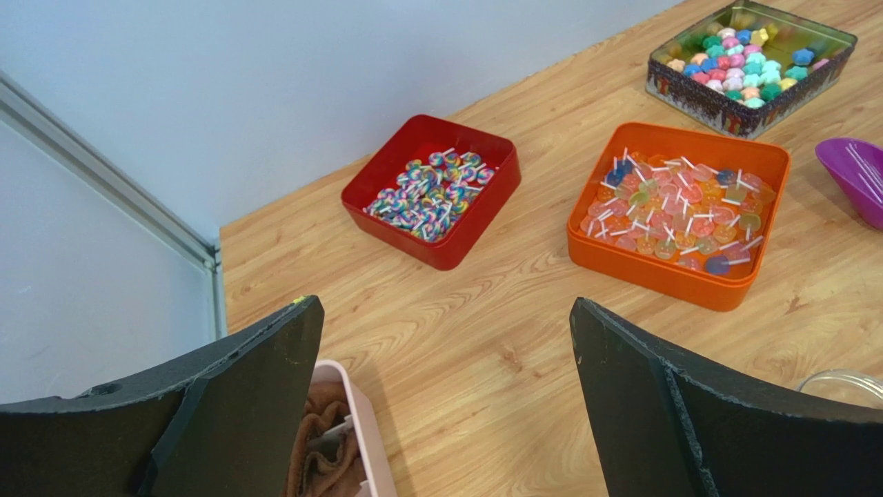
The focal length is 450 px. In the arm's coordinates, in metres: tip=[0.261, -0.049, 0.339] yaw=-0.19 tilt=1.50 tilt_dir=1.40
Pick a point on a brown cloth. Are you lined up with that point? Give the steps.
Brown cloth: at (344, 468)
Spot straight below the gripper: (545, 478)
Error right in the picture ≈ -0.164 m
Error up in the picture ≈ 0.002 m
Picture right, in the arm's axes = (cos(yaw), sin(yaw)) = (cos(-0.19), sin(-0.19)) = (0.982, -0.189)
Picture up, in the arm's axes = (-sin(yaw), cos(yaw)) = (0.189, 0.982)
Move = error right × picture right + error up × picture up = -0.164 × (0.982, -0.189) + 0.002 × (0.189, 0.982) = (-0.161, 0.033) m
Target = tip + move = (0.261, -0.049) + (-0.161, 0.033) = (0.100, -0.016) m
Distance to move = √((-0.161)² + 0.033²) = 0.164 m
Lined up (within 0.02 m)? 0.164 ≥ 0.02, so no
